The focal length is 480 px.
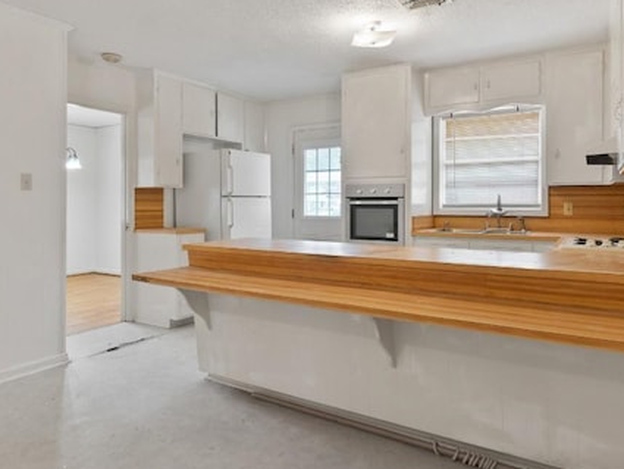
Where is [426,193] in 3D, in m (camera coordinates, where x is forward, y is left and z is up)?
(4.71, -1.13, 0.41)

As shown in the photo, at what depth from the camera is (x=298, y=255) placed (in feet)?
8.17

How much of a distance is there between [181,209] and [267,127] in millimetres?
1676

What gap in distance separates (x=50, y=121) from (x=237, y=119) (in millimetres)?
2499

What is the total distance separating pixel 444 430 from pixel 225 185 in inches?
128

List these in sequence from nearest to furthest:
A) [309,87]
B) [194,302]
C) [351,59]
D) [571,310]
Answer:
[571,310], [194,302], [351,59], [309,87]

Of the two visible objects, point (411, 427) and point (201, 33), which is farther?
point (201, 33)

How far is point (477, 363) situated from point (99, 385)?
2327 millimetres

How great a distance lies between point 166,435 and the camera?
7.89 feet

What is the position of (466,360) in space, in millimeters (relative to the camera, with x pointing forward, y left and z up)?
(2099, -665, -544)

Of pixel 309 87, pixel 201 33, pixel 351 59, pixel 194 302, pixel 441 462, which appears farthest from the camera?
pixel 309 87

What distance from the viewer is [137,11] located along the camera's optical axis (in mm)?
3103

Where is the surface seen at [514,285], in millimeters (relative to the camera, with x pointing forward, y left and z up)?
(1903, -797, -200)

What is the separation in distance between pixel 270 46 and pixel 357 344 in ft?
8.57

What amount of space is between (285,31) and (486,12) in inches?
55.9

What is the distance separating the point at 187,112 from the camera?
16.0 ft

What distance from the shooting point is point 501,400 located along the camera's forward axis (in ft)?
6.66

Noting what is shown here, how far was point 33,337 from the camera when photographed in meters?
3.32

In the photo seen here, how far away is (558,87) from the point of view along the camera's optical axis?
4.01 metres

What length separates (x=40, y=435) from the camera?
7.87 ft

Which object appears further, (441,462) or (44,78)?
(44,78)

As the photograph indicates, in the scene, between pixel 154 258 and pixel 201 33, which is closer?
pixel 201 33

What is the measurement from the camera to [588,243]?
10.5ft
